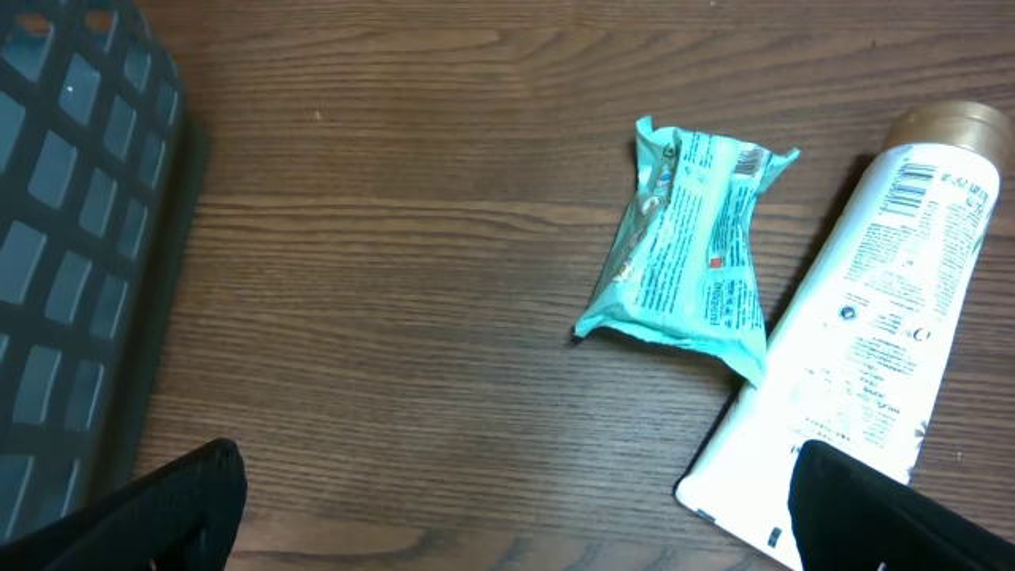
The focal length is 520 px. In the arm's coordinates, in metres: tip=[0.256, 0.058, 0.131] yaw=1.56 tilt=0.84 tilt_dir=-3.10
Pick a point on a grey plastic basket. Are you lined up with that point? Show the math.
Grey plastic basket: pixel (92, 121)
Going straight down, the gripper lands at: (527, 484)
Error right in the image ≈ -0.165 m
Error up in the image ≈ 0.129 m
Image right, in the arm's axes = (cos(yaw), sin(yaw)) = (cos(1.56), sin(1.56)) = (0.011, 1.000)
Image up, in the arm's axes = (-sin(yaw), cos(yaw)) = (-1.000, 0.011)
Move = error right × image right + error up × image up = -0.165 × (0.011, 1.000) + 0.129 × (-1.000, 0.011) = (-0.131, -0.164) m
Target = tip + move = (0.256, 0.058) + (-0.131, -0.164) = (0.125, -0.106) m
Distance to move = √((-0.131)² + (-0.164)²) = 0.210 m
Lined up (within 0.02 m)? 0.210 ≥ 0.02, so no
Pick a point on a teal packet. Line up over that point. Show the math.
Teal packet: pixel (674, 298)
Going straight down, the gripper lands at: (527, 484)
Error right in the image ≈ 0.064 m
Error up in the image ≈ 0.073 m
Image right, in the arm's axes = (cos(yaw), sin(yaw)) = (cos(1.56), sin(1.56)) = (0.011, 1.000)
Image up, in the arm's axes = (-sin(yaw), cos(yaw)) = (-1.000, 0.011)
Move = error right × image right + error up × image up = 0.064 × (0.011, 1.000) + 0.073 × (-1.000, 0.011) = (-0.072, 0.065) m
Target = tip + move = (0.256, 0.058) + (-0.072, 0.065) = (0.184, 0.123) m
Distance to move = √((-0.072)² + 0.065²) = 0.097 m
Lined up before the move (within 0.02 m)? 0.097 ≥ 0.02, so no
